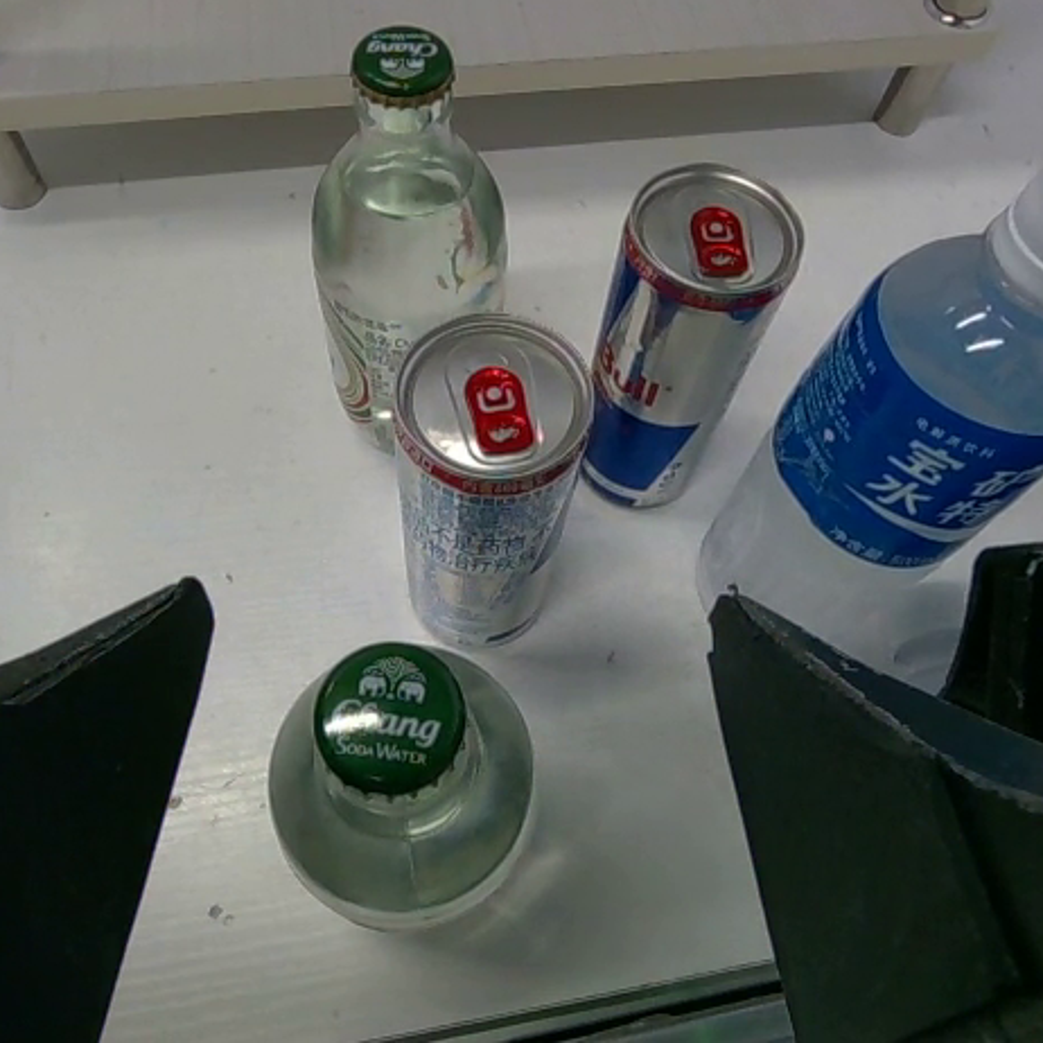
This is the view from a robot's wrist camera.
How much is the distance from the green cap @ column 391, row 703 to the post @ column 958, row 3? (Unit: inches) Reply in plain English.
Straight-line distance, the green cap @ column 391, row 703 to the post @ column 958, row 3: 17.4in.
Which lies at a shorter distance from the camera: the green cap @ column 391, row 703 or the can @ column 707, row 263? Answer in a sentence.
Of the green cap @ column 391, row 703 and the can @ column 707, row 263, the shallower in depth is the green cap.
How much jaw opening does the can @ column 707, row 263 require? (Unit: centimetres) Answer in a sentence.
The width across the can @ column 707, row 263 works out to 4.9cm.
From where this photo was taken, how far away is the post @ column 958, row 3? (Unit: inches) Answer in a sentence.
Relative to the camera, the post @ column 958, row 3 sits at a depth of 16.2in.
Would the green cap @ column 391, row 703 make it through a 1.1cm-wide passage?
no
